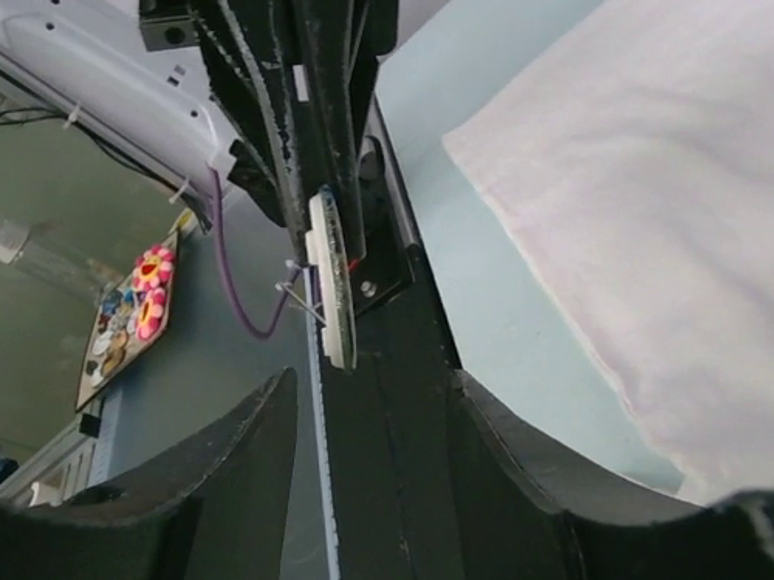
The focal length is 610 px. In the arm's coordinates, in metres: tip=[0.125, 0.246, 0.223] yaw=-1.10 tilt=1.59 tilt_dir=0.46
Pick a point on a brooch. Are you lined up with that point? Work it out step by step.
Brooch: pixel (333, 280)
Where the gripper would land if it went straight down: (668, 572)
Offset right in the image ≈ 0.012 m (as if seen from straight overhead; perspective puts the point's pixel left of the landing spot)
Offset up in the image ≈ 0.005 m
Image right, in the arm's axes = (cos(yaw), sin(yaw)) = (cos(-1.10), sin(-1.10)) = (0.454, -0.891)
Image up, in the arm's axes = (-sin(yaw), cos(yaw)) = (0.891, 0.454)
Move = offset right · image right + offset up · image up = 0.012 · (0.454, -0.891) + 0.005 · (0.891, 0.454) = (0.010, -0.008) m
Target = tip + move = (0.125, 0.246) + (0.010, -0.008) = (0.135, 0.238) m
Length of the move = √(0.010² + (-0.008)²) = 0.013 m
Lined up (within 0.02 m)? 0.013 < 0.02, so yes
